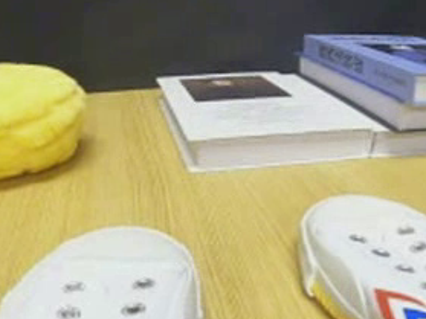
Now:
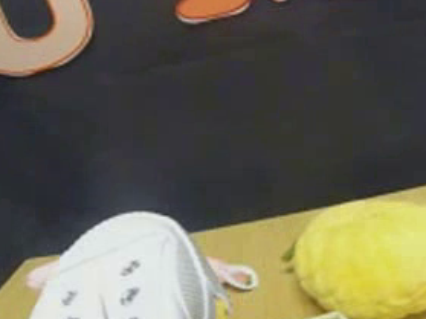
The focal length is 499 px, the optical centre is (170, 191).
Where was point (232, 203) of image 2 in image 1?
out of view
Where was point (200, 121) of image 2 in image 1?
out of view
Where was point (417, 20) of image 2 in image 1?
out of view
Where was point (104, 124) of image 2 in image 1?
out of view
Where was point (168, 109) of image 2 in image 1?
out of view
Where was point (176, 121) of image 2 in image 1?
out of view
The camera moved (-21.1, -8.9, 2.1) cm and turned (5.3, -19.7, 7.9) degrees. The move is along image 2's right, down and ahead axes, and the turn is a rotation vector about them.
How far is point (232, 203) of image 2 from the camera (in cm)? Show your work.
Match in image 1: out of view, so can't triangulate
Depth by eye ≈ 84.9 cm
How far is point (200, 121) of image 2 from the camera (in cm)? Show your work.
Match in image 1: out of view, so can't triangulate
Depth by eye ≈ 80.7 cm
